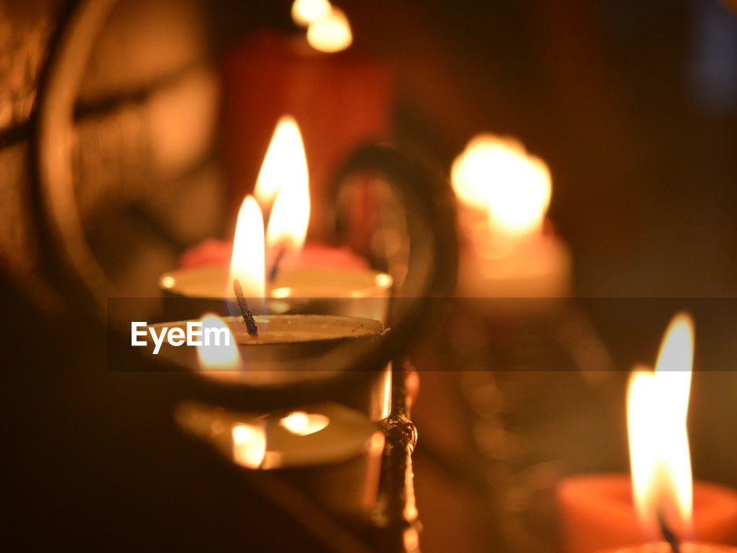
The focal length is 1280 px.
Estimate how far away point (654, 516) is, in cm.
23.4
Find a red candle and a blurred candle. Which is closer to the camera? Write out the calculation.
Red candle: at (305, 96), depth: about 36.3 cm
Blurred candle: at (279, 251), depth: about 22.7 cm
Comparison: 22.7 < 36.3
Closer to the camera: blurred candle
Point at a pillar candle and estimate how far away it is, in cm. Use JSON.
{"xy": [618, 515], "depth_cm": 25.5}
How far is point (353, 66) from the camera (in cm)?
37.8
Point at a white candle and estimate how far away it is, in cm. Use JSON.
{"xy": [297, 356], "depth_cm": 18.6}
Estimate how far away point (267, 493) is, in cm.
19.8
